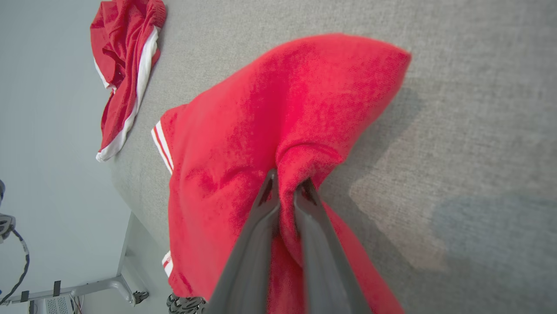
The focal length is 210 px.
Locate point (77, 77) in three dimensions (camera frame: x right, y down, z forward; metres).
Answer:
(-0.732, -0.284, 0.750)

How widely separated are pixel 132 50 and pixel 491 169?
41.5cm

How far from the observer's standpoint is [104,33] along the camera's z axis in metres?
0.361

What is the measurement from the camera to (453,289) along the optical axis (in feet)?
0.283

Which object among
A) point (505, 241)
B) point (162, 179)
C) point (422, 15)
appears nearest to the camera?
point (505, 241)

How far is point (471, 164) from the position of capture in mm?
87

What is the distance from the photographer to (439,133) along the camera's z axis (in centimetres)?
9.5

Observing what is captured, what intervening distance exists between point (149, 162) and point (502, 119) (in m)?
0.345

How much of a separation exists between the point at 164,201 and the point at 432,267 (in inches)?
10.63

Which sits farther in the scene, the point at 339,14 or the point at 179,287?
the point at 179,287

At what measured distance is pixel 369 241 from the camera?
0.108m

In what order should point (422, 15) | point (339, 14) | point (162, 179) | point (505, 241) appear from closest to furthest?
point (505, 241), point (422, 15), point (339, 14), point (162, 179)

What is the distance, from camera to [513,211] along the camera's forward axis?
78 mm

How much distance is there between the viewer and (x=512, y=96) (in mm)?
81

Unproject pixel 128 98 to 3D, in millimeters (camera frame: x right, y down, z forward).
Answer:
(-233, -89, 328)

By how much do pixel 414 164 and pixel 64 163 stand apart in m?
0.975

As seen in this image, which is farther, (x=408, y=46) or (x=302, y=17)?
(x=302, y=17)

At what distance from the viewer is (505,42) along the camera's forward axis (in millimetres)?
84

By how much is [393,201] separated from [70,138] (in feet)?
3.365

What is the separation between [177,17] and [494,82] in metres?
0.353

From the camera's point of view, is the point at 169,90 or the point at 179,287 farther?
the point at 169,90

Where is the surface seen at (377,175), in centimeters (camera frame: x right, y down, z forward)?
(5.0, 1.0, 10.9)

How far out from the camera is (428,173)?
9.6 cm
